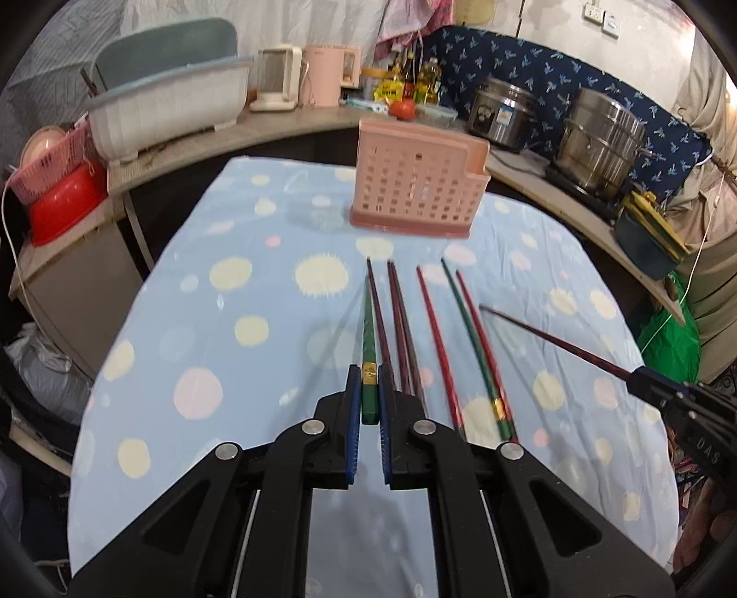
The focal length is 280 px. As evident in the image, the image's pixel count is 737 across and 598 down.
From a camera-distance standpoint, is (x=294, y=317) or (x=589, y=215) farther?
(x=589, y=215)

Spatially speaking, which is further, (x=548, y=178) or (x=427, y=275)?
(x=548, y=178)

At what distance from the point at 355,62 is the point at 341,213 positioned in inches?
27.09

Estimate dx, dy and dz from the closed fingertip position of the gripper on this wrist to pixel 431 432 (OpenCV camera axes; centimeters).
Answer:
(1.7, 0.2, -6.0)

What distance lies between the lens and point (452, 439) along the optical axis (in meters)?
0.068

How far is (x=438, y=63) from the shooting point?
1.027m

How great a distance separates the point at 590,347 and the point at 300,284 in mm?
376

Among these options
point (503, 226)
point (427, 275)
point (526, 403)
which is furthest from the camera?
point (503, 226)

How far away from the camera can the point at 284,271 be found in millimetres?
314

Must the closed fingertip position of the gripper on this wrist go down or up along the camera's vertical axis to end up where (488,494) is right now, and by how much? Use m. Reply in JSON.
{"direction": "down", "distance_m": 0.017}

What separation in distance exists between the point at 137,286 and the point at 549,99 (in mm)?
1567

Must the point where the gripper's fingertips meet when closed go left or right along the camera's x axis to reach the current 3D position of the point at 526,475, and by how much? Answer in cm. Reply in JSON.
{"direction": "right", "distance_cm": 3.7}

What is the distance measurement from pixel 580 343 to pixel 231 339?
0.406m

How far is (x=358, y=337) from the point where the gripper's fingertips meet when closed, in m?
0.139

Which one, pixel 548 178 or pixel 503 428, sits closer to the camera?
pixel 503 428

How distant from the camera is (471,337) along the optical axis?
28.4 centimetres

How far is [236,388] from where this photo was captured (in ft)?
0.693

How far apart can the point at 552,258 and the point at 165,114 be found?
0.808 m

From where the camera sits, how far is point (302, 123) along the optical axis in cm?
58.7

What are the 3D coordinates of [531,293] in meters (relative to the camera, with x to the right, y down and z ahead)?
(0.224, -0.007, 0.347)

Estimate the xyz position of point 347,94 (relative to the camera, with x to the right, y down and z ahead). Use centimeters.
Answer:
(-8.2, -78.6, 88.2)

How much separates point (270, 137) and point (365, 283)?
443mm

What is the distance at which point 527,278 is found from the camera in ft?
1.210

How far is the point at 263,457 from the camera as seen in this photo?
0.065 meters

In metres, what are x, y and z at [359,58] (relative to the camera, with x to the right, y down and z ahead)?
(-0.029, -0.778, 0.674)

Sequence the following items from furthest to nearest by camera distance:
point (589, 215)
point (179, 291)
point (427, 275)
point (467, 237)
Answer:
point (589, 215), point (467, 237), point (427, 275), point (179, 291)

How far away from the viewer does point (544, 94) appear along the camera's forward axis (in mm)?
786
